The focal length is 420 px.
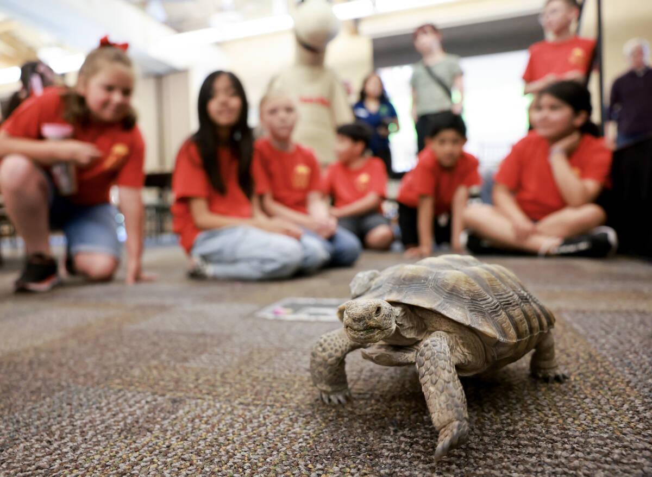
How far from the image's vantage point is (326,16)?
7.86 feet

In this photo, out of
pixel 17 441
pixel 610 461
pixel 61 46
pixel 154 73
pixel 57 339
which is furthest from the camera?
pixel 154 73

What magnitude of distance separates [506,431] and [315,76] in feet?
8.51

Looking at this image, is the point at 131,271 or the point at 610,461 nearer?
the point at 610,461

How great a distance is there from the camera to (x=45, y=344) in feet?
2.99

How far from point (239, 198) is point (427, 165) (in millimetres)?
1137

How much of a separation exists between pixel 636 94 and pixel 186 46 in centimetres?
666

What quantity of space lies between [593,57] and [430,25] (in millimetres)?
1121

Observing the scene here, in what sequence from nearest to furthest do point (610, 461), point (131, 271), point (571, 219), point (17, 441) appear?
point (610, 461), point (17, 441), point (131, 271), point (571, 219)

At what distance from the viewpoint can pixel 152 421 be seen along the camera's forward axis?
21.8 inches

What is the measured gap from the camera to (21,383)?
2.30 feet

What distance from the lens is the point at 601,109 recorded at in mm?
3023

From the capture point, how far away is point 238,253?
5.88 feet

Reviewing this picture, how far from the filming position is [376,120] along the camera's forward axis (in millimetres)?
3660

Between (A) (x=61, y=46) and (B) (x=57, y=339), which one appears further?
(A) (x=61, y=46)

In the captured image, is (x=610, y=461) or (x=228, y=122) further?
(x=228, y=122)

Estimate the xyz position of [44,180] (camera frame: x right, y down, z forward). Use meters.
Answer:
(-1.12, -0.23, 1.69)

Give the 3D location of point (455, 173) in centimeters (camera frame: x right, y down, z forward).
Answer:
(78, -39, 258)

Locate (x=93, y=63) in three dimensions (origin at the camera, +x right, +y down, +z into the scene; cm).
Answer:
(-87, -66, 159)

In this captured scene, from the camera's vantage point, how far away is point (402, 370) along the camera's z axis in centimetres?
71

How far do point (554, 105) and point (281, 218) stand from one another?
147 cm

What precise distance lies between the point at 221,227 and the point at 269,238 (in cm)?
24

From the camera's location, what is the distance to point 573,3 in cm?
248
